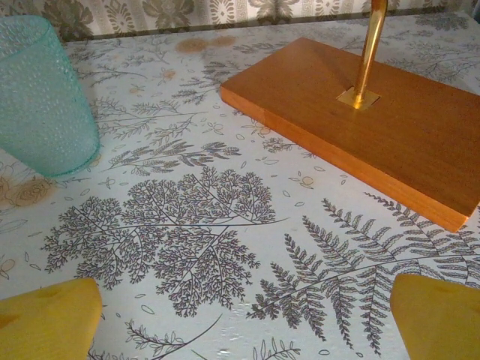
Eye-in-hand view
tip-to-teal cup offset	12.5 cm to the left, 4.2 cm up, 11.7 cm forward
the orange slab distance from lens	21.6 cm
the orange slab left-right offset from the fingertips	8.7 cm to the right
